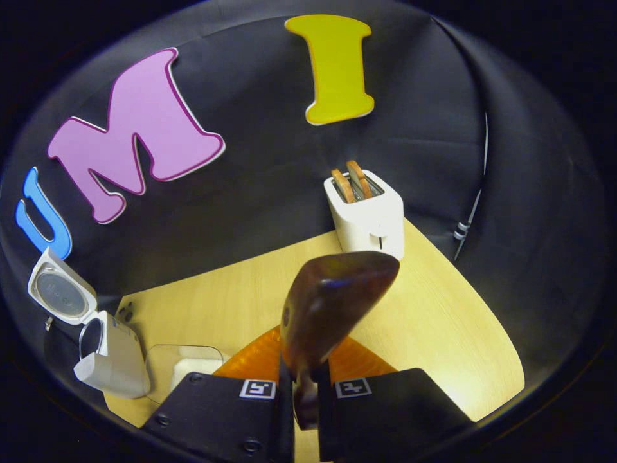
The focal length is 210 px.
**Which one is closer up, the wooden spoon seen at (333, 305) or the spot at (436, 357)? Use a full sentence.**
Measured from the camera, the closer of the wooden spoon seen at (333, 305) and the spot at (436, 357) is the wooden spoon seen at (333, 305).

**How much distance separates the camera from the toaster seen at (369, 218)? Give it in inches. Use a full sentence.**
The toaster seen at (369, 218) appears at a camera distance of 13.4 in.

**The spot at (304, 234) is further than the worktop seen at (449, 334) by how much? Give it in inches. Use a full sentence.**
The camera's distance to the spot at (304, 234) is greater than its distance to the worktop seen at (449, 334) by 12.9 in.

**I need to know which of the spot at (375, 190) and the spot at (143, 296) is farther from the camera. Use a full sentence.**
In this photo, of the spot at (375, 190) and the spot at (143, 296), the more distant one is the spot at (143, 296).

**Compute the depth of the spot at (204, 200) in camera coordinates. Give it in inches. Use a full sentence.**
Relative to the camera, the spot at (204, 200) sits at a depth of 15.6 in.

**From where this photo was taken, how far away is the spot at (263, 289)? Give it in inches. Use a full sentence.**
The spot at (263, 289) appears at a camera distance of 18.7 in.

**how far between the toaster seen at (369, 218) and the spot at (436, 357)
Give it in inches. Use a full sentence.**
The direct distance between the toaster seen at (369, 218) and the spot at (436, 357) works out to 11.6 in.

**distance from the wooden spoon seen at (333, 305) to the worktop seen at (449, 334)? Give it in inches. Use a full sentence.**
The vector from the wooden spoon seen at (333, 305) to the worktop seen at (449, 334) has a length of 13.5 in.

